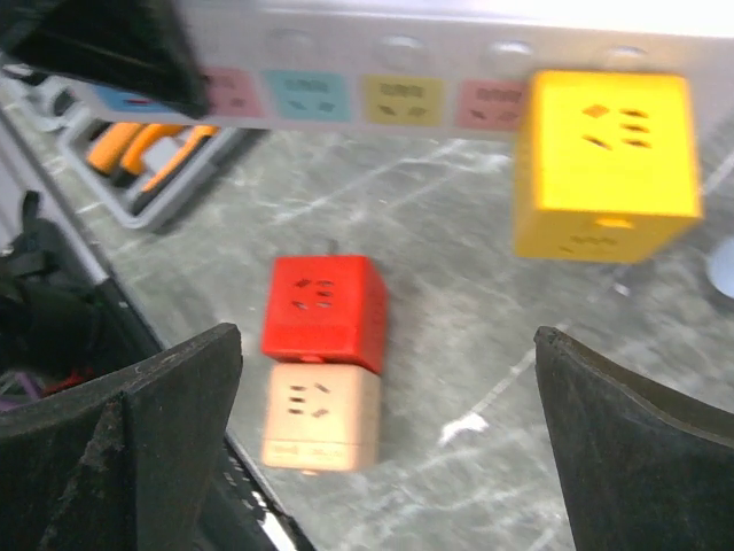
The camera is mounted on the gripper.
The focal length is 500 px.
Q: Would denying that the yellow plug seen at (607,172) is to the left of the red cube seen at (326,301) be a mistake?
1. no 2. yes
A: 1
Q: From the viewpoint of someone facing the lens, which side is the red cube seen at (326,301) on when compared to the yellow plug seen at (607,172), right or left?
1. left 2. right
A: 2
